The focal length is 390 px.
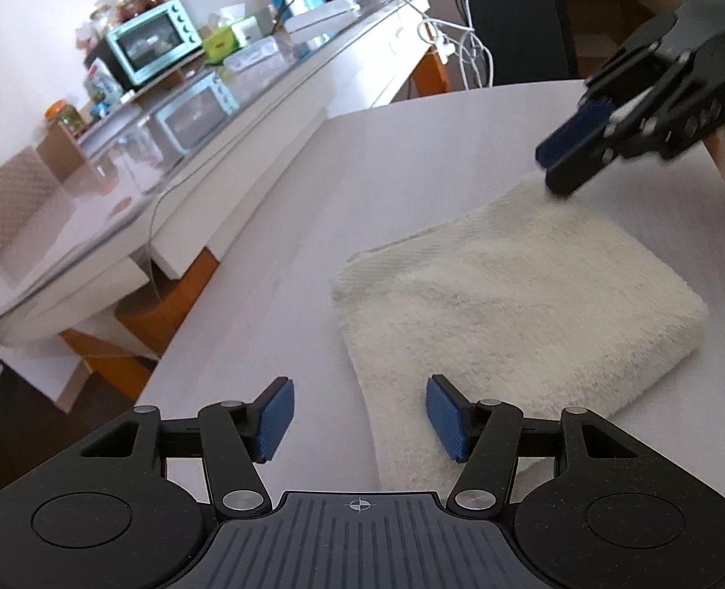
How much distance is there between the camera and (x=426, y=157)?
306mm

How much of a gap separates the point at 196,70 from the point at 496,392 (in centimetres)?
181.6

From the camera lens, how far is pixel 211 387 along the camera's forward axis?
229mm

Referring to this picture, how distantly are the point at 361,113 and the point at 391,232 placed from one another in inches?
9.20

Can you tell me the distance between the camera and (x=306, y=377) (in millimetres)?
208

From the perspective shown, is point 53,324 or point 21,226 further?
point 21,226

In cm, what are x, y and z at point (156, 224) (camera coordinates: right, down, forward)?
(-14.4, -4.9, 24.7)

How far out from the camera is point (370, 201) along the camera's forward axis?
29.5 cm

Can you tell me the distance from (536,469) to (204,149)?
0.301 meters

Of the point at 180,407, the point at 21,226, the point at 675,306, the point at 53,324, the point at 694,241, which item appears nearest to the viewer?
the point at 675,306

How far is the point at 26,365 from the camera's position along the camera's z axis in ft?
3.859

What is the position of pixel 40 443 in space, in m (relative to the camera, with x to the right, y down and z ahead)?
(-1.479, 0.695, 1.268)

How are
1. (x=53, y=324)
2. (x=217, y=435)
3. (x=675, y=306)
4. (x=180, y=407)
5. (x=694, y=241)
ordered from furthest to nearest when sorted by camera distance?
(x=53, y=324) → (x=180, y=407) → (x=694, y=241) → (x=675, y=306) → (x=217, y=435)

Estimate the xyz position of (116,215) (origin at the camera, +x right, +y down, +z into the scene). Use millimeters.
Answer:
(-185, -59, 252)

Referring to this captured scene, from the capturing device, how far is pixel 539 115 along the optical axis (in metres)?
0.290

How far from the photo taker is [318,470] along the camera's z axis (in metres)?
0.167

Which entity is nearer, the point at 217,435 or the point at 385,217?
the point at 217,435

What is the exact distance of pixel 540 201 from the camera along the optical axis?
20.2 cm

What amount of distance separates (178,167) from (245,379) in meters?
0.165

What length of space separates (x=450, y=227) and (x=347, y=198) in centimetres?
11.5

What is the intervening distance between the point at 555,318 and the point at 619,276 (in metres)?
0.038

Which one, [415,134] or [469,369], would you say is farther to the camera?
[415,134]

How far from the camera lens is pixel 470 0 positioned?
793 mm
